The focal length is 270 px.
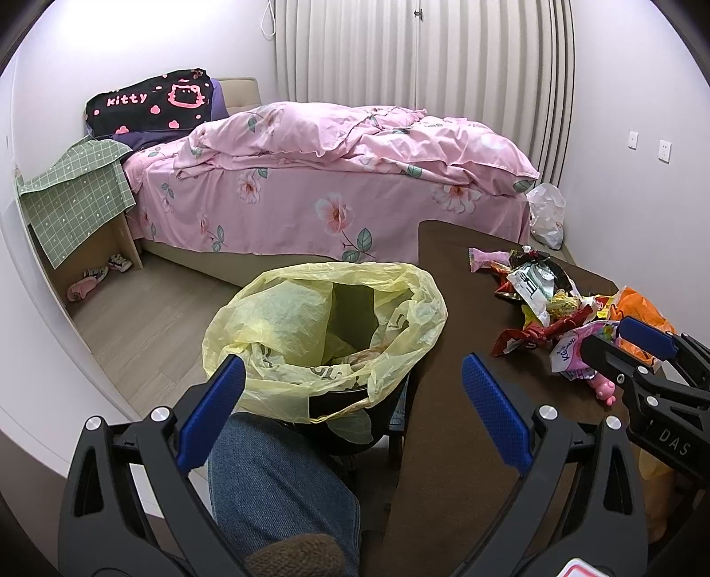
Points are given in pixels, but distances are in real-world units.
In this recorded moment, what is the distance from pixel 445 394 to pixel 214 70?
2582mm

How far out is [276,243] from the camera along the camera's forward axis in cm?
85.7

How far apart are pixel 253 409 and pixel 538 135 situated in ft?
8.204

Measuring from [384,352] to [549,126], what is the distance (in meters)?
2.403

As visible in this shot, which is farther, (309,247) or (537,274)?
(309,247)

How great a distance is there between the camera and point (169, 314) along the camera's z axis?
1.011 m

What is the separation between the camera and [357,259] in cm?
76.1

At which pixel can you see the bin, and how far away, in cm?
[328,319], 39.1 cm

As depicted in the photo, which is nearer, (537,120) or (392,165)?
(392,165)

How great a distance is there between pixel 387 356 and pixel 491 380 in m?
0.191

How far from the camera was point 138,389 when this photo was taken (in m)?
0.711

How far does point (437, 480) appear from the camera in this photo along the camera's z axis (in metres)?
0.166

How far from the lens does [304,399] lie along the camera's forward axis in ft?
0.792

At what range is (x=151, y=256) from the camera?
1351mm

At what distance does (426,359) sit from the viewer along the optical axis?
10.48 inches

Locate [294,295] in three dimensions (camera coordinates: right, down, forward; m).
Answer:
(-0.076, 0.015, 0.356)

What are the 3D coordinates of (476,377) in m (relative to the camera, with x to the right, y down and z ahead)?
(0.049, 0.037, 0.095)

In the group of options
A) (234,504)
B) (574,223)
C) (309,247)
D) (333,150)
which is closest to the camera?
(234,504)
